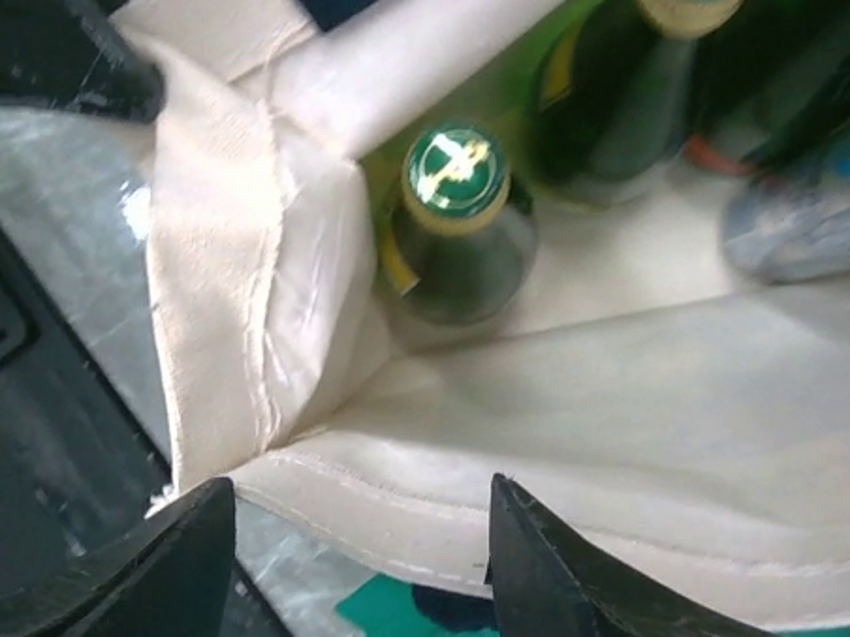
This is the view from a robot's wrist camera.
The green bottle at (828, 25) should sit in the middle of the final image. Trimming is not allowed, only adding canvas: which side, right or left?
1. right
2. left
1. right
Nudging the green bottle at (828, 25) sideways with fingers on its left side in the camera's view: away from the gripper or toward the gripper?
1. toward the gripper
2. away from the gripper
2. away from the gripper
